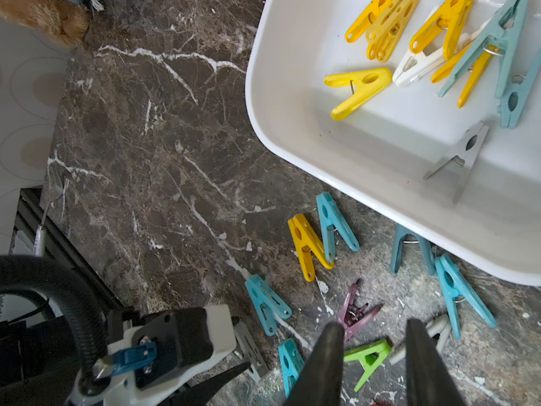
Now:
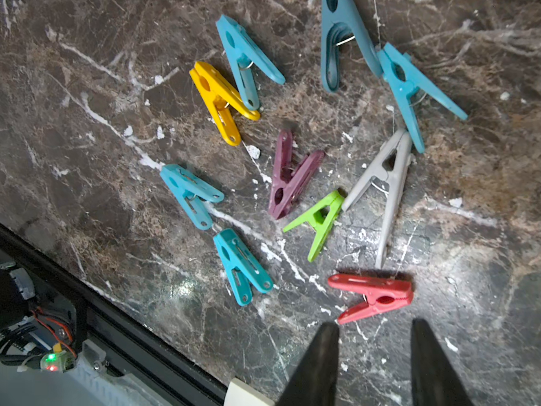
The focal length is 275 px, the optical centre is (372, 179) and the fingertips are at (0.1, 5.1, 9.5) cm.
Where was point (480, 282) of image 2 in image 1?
out of view
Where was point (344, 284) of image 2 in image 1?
out of view
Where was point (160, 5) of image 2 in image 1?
[272, 159]
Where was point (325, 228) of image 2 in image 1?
[373, 369]
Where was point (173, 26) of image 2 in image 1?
[278, 177]
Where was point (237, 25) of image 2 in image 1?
[331, 200]
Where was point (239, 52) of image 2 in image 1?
[329, 222]
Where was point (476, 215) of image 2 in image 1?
[494, 395]
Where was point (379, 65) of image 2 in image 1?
[434, 268]
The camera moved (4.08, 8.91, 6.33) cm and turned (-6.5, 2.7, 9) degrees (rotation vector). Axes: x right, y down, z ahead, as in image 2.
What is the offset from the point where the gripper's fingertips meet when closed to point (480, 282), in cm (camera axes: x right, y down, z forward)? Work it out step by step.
Match in image 1: out of view, so can't triangulate
Estimated depth: about 16.0 cm
Right of the camera: about 6.3 cm
Down from the camera: about 5.6 cm
Offset = (right, down, depth) - fingertips = (6.3, 5.6, 16.0) - (0.1, 5.1, 9.5) = (6.2, 0.5, 6.5) cm
Between the fingers? no
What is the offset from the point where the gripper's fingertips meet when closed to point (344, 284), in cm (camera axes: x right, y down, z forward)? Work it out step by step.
Match in image 1: out of view, so can't triangulate
Estimated depth: about 17.6 cm
Right of the camera: about -1.8 cm
Down from the camera: about 6.3 cm
Offset = (right, down, depth) - fingertips = (-1.8, 6.3, 17.6) - (0.1, 5.1, 9.5) = (-1.9, 1.2, 8.1) cm
Between the fingers? no
